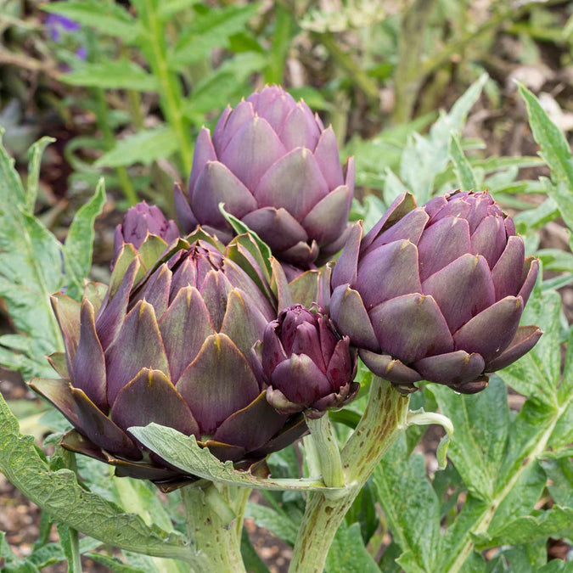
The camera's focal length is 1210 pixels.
The distance from the camera to the artichoke located at (167, 362) is 44cm.
The range from the camera to the green leaf located at (209, 463) is 43cm.
The z-distance from the camera to the point at (199, 425) is 45cm.
